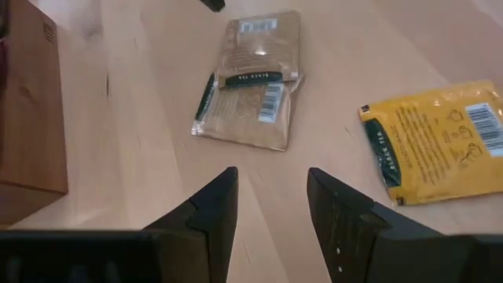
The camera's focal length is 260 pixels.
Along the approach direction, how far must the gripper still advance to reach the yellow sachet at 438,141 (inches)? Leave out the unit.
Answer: 1.5
